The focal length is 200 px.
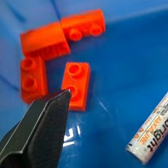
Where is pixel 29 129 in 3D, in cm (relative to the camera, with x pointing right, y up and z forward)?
(-1.8, -1.5, 6.7)

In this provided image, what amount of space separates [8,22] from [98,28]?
0.07m

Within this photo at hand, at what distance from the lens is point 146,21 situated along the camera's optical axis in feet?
0.52

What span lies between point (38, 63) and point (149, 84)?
82 millimetres

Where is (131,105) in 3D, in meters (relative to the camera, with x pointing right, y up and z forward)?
(0.033, -0.015, 0.130)

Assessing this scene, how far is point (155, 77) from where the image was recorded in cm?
13.7

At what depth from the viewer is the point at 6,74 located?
5.44 inches

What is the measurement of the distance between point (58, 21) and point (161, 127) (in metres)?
0.11

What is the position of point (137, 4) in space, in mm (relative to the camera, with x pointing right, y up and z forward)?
(42, 63, 150)

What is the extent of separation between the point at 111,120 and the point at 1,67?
0.263 feet

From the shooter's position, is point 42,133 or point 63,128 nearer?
point 42,133

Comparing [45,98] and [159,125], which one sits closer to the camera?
[45,98]

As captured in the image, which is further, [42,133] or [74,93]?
[74,93]

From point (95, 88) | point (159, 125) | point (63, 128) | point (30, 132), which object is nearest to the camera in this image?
point (30, 132)

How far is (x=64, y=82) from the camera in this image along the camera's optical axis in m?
0.14

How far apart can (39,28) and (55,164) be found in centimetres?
11.1

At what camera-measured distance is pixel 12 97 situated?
13.8 cm

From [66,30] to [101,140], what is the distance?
0.285ft

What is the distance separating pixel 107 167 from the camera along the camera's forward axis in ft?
0.38

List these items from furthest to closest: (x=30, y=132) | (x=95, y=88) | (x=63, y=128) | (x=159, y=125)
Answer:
1. (x=95, y=88)
2. (x=159, y=125)
3. (x=63, y=128)
4. (x=30, y=132)

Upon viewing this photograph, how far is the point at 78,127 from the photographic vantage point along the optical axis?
0.425ft

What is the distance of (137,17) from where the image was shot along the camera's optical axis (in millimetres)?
157

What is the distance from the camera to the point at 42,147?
0.07 meters
